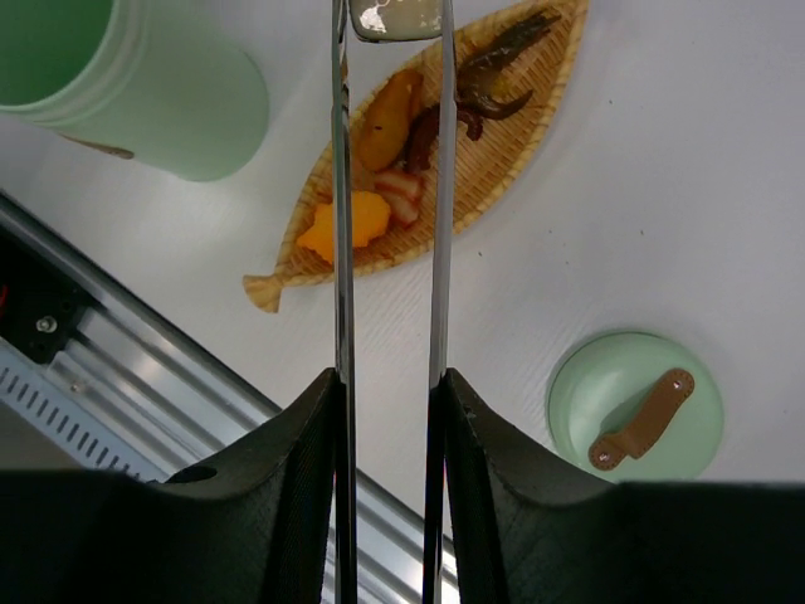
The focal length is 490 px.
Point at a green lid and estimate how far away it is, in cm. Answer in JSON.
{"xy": [601, 384], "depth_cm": 31.4}
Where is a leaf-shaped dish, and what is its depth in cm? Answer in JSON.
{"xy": [491, 162], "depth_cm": 32.4}
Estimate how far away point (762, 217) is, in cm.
31.6
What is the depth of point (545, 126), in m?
0.301
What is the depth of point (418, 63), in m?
0.315
